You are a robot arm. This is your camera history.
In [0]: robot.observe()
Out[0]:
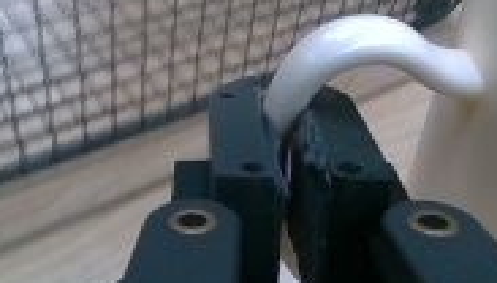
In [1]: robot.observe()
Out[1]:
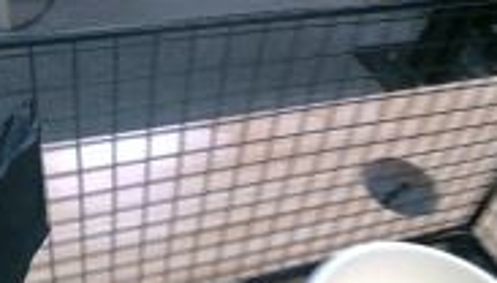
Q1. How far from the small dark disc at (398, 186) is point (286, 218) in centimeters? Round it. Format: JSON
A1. {"value_cm": 8}

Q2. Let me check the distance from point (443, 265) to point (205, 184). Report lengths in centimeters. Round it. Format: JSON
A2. {"value_cm": 17}

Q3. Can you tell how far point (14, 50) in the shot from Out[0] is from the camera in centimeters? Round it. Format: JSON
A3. {"value_cm": 28}

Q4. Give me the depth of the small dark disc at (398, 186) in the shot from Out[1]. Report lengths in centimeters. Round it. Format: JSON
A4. {"value_cm": 38}

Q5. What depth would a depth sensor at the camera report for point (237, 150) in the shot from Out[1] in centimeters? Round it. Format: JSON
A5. {"value_cm": 38}

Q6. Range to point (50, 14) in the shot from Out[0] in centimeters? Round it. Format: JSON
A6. {"value_cm": 31}

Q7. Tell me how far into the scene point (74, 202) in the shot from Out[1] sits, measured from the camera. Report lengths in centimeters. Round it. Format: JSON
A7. {"value_cm": 33}

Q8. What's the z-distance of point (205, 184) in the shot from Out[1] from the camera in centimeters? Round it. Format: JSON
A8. {"value_cm": 35}

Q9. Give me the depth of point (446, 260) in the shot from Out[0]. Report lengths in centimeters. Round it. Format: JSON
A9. {"value_cm": 7}

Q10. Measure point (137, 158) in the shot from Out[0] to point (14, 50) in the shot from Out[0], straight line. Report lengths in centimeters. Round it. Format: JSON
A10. {"value_cm": 9}

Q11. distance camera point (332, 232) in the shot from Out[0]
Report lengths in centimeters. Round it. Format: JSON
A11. {"value_cm": 8}

